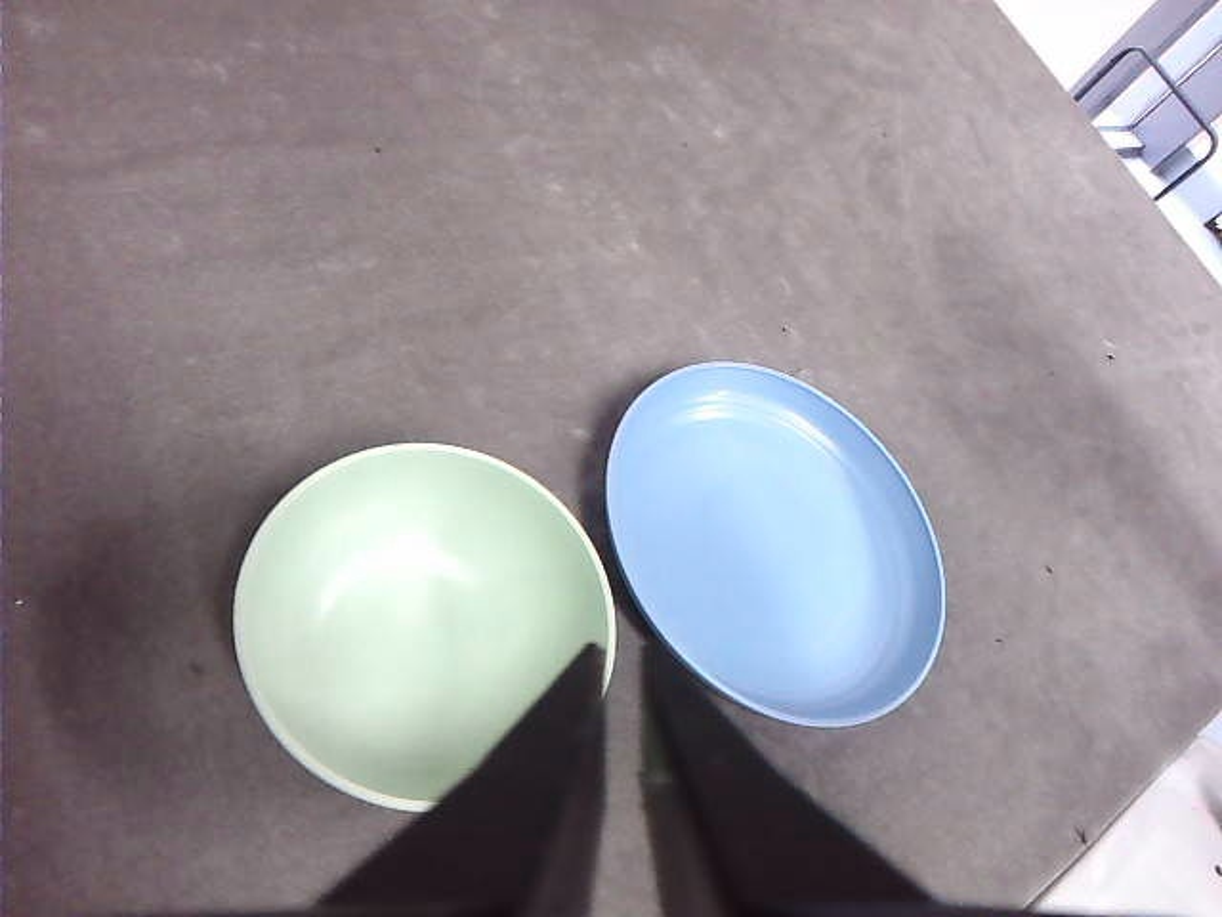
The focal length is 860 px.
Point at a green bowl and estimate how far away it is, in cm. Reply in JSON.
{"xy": [422, 587], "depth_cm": 37.4}
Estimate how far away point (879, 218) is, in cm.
67.1
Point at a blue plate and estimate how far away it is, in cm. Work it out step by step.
Location: (774, 535)
Opposite edges: (634, 403), (917, 687)
Apparent size = sqrt((917 - 634)^2 + (687 - 403)^2) = 401 px
Real size ≈ 19.8 cm
Depth = focal length * real size / apparent size = 860 * 19.8 / 401 = 42.5 cm
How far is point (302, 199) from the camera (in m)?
0.447
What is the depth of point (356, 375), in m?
0.409
